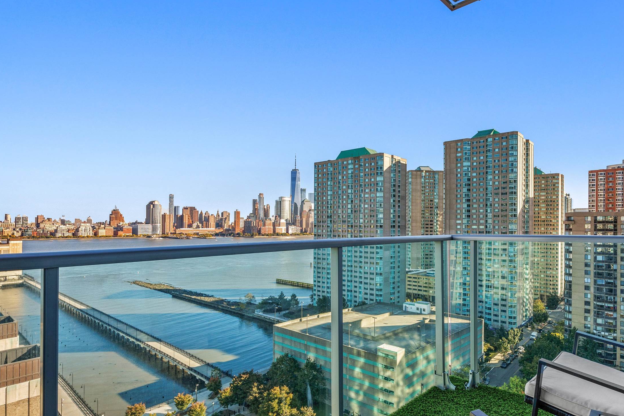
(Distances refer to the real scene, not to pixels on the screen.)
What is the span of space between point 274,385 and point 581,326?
2.28m

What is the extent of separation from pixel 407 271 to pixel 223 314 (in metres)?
1.63

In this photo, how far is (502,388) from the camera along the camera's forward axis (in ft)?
9.35

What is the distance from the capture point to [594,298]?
2.51 metres

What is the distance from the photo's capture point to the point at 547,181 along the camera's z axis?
9.96 metres

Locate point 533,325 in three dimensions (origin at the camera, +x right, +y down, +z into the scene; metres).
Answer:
(1.79, 0.94, 2.79)

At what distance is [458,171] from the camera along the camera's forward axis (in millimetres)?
11397

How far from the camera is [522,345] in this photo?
282 centimetres

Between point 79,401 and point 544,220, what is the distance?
1037 cm

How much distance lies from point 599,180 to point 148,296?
927 cm

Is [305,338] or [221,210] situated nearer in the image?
[305,338]

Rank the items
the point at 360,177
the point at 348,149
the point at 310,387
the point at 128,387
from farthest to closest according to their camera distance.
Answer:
the point at 348,149, the point at 360,177, the point at 310,387, the point at 128,387

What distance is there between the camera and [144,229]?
15.3ft

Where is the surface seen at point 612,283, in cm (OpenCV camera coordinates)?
(219, 55, 248)

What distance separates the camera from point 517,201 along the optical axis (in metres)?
9.60

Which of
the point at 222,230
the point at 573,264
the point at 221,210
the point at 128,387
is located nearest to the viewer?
the point at 128,387

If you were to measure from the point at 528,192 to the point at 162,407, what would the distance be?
1078 cm

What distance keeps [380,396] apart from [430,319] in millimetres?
803

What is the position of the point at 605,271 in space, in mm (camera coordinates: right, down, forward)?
(2153, 466, 2505)

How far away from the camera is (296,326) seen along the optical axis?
6.60 ft

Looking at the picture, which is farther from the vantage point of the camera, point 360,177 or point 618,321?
point 360,177

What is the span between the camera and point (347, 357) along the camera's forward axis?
7.30 feet

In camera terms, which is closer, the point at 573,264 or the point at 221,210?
the point at 573,264
